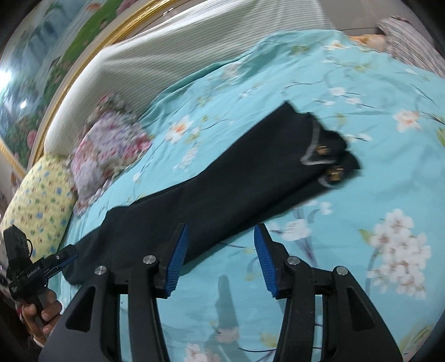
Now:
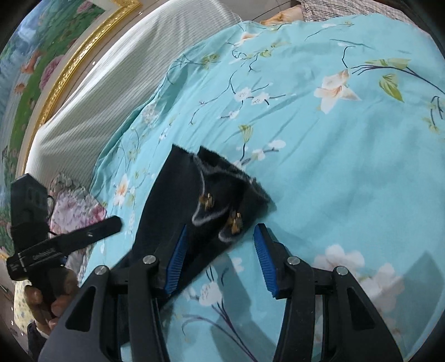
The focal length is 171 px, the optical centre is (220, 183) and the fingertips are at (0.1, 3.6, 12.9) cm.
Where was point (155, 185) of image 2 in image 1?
[254, 127]
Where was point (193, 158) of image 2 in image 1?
[310, 116]
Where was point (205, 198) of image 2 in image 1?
[320, 148]
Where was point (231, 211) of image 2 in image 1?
[333, 165]
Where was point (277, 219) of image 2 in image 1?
[363, 182]
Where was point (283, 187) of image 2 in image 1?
[369, 164]
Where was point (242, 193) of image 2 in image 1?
[343, 156]
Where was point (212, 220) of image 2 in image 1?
[322, 165]
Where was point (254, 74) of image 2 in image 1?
[349, 81]
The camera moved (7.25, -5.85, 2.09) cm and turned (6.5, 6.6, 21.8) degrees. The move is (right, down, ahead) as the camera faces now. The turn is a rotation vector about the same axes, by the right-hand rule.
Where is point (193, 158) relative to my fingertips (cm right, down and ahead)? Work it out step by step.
Same point in image 1: (310, 116)
Lens distortion: too large to triangulate
Depth ~ 15.6 cm
Right of the camera = (x - centre x) * depth / focal length = (193 - 220) * 15.6 / 171 = -2.5 cm
Down from the camera = (y - centre y) * depth / focal length = (158 - 183) * 15.6 / 171 = -2.3 cm
Offset = (right, down, depth) - fingertips = (-2.5, -2.3, 15.6) - (0.1, 3.6, 12.9) = (-2.6, -5.9, 2.7) cm
Between the fingers? no
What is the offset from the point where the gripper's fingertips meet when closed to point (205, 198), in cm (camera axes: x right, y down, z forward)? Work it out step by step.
Same point in image 1: (320, 148)
Lens distortion: too large to triangulate
Depth ~ 13.0 cm
Right of the camera = (x - centre x) * depth / focal length = (205 - 220) * 13.0 / 171 = -1.1 cm
Down from the camera = (y - centre y) * depth / focal length = (198 - 183) * 13.0 / 171 = 1.1 cm
Offset = (right, down, depth) - fingertips = (-1.1, 1.1, 13.0) - (0.1, 3.6, 12.9) = (-1.2, -2.5, 0.1) cm
Between the fingers? no
